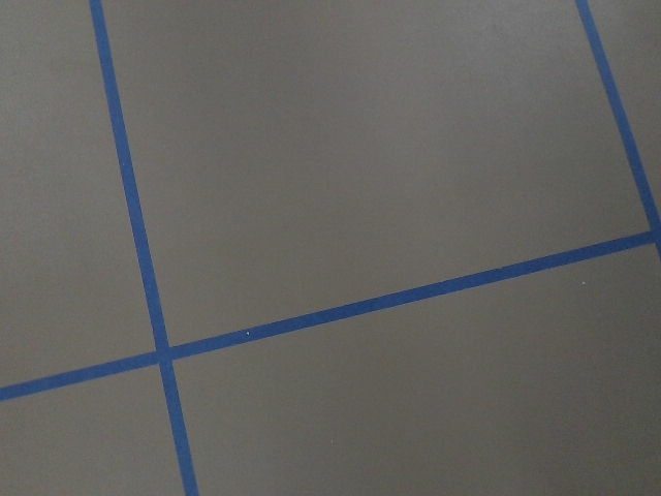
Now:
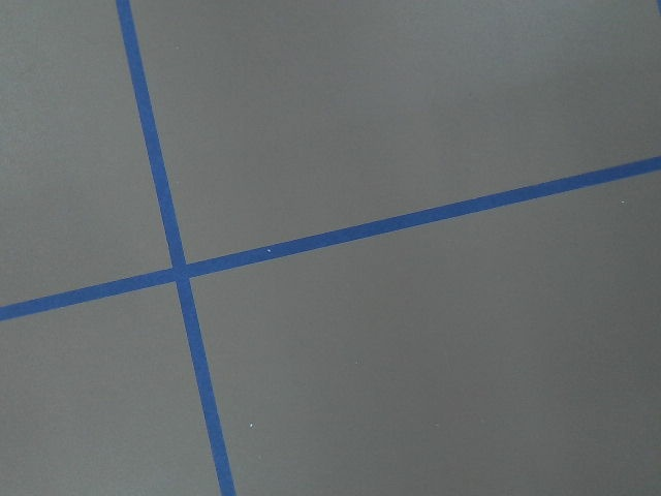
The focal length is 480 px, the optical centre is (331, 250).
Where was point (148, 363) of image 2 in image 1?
[131, 444]
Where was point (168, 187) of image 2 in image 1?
[154, 274]
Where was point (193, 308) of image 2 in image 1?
[175, 389]
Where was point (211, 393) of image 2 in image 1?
[191, 473]
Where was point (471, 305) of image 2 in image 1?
[440, 383]
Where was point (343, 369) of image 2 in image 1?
[319, 448]
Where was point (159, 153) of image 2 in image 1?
[146, 242]
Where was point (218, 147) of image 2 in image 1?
[201, 236]
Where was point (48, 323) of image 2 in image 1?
[36, 406]
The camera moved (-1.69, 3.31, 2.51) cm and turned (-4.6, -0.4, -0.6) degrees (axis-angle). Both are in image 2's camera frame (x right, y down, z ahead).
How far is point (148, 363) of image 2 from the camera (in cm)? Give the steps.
Same point in image 1: (131, 444)
Lens distortion: small
Without the rotation = (131, 444) rotated by (4.6, 0.4, 0.6) degrees = (139, 398)
Shift in y = 398 - 363 = 35 px
Pixels from centre = 398 - 250 = 148 px
Depth = (focal length * move down - pixels from centre * move ahead) / shift = (480 * 3.31 - 148 * 2.51) / 35 = (1588.8 - 371.48) / 35 = 1217.32 / 35 = 34.8 cm
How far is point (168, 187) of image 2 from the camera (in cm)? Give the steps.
Same point in image 1: (154, 274)
Lens distortion: small
Without the rotation = (154, 274) rotated by (4.6, 0.4, 0.6) degrees = (158, 234)
Shift in y = 234 - 187 = 47 px
Pixels from centre = 234 - 250 = -16 px
Depth = (focal length * move down - pixels from centre * move ahead) / shift = (480 * 3.31 - (-16) * 2.51) / 47 = (1588.8 - (-40.16)) / 47 = 1628.96 / 47 = 34.7 cm
